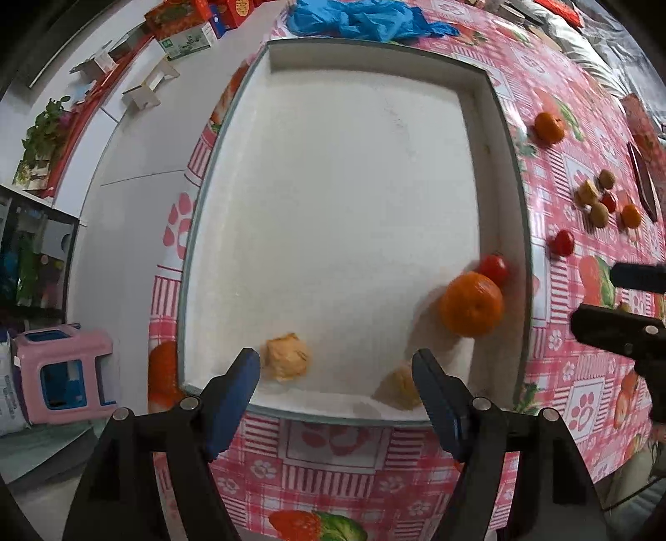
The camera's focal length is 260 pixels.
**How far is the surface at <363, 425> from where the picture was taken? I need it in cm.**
13.0

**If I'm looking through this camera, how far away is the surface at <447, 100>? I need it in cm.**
17.9

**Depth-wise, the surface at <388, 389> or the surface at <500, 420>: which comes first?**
surface at <500, 420>

